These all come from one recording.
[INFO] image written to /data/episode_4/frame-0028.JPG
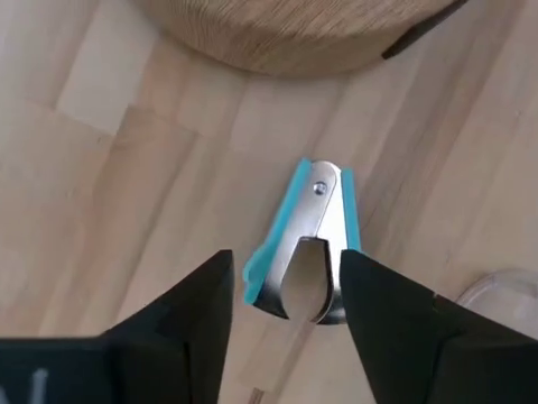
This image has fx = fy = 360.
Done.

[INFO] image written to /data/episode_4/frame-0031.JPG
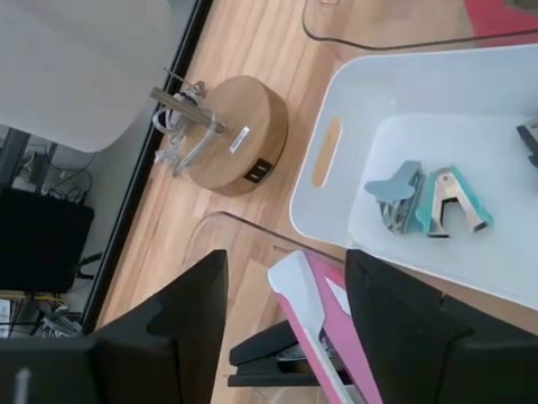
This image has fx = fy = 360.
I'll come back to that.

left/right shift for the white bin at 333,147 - 5.8 cm to the right
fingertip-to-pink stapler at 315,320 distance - 17.7 cm
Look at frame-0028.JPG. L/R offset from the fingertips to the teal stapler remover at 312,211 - 1.0 cm to the right
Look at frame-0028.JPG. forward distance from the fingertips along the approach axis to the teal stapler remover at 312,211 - 2.4 cm
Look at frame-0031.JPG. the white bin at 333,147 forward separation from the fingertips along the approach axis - 22.5 cm
